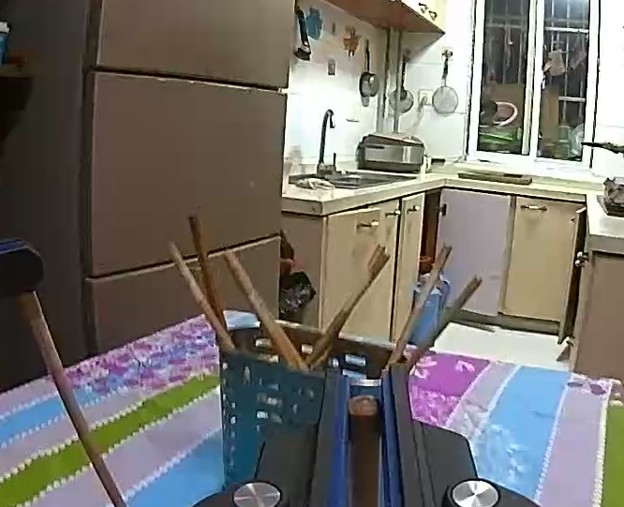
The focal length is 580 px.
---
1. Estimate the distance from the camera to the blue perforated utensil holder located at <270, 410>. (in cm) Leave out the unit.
40.5
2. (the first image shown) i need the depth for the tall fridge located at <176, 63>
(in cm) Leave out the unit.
101.2
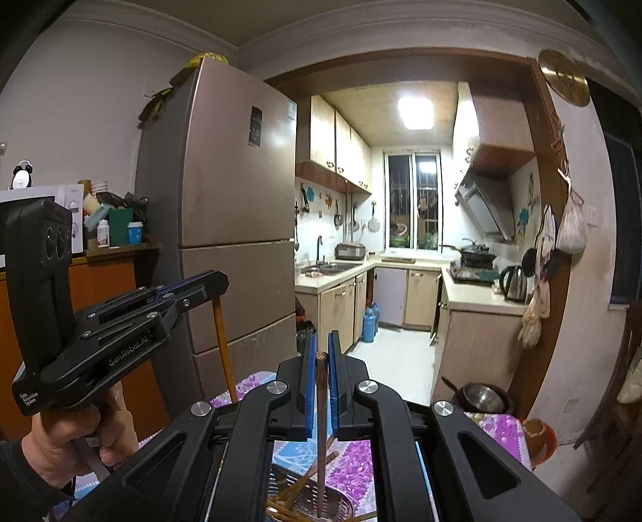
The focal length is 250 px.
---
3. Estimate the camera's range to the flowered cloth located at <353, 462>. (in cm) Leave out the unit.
37.0
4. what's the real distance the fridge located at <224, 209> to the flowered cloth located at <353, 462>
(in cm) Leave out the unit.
80.3
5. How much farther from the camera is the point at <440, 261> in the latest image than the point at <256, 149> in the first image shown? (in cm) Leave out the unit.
149.8
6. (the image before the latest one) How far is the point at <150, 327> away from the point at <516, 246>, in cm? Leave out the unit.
230.7
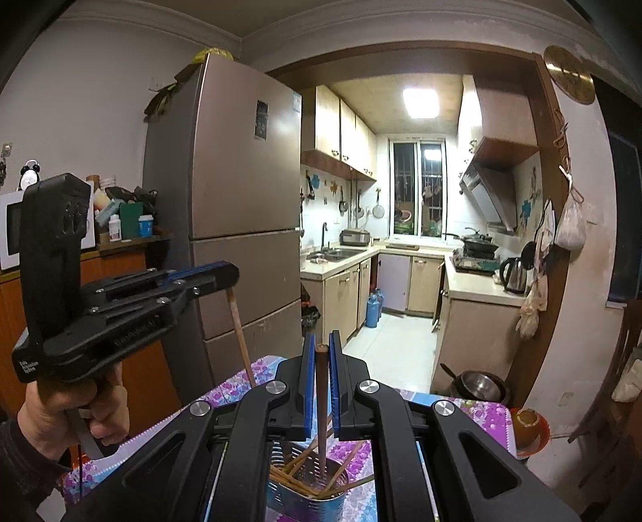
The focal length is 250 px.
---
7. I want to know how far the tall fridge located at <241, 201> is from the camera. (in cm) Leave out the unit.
83.7
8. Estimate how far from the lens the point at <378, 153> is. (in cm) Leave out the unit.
301.3
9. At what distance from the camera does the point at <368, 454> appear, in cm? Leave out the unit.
39.3
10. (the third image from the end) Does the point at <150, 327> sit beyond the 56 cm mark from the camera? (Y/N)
Y
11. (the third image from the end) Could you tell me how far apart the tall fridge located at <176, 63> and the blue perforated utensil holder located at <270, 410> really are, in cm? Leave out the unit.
79.5
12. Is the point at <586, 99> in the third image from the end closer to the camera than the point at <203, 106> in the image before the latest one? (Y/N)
N
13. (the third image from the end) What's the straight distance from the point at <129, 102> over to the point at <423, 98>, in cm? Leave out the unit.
278.1
